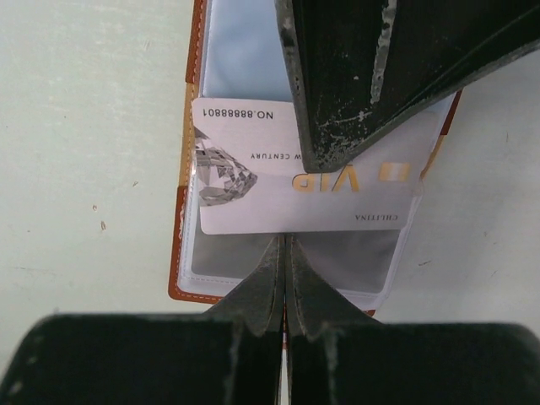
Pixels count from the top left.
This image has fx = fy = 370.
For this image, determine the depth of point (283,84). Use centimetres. Estimated at 13.4 cm.
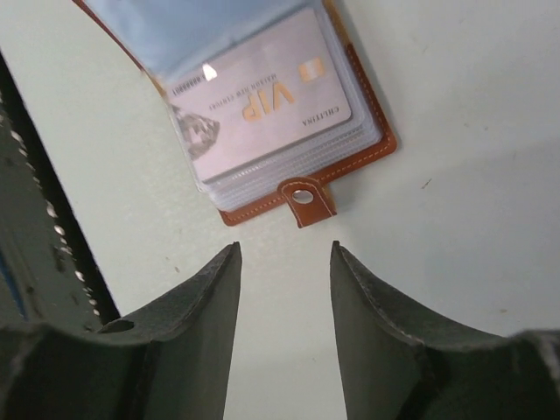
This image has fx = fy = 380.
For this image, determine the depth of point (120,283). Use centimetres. Estimated at 24.9 cm.
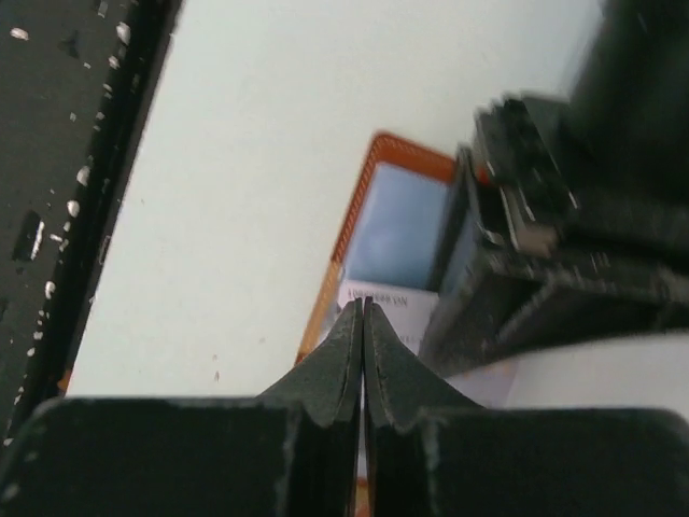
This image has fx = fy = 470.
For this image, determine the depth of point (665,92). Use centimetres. Estimated at 10.6 cm.
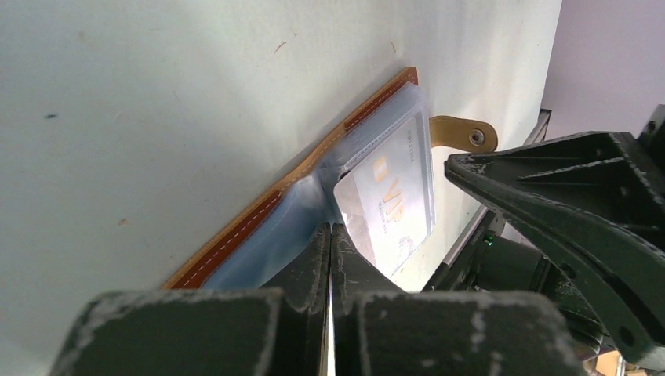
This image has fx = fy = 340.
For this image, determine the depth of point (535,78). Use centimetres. Estimated at 40.7 cm.
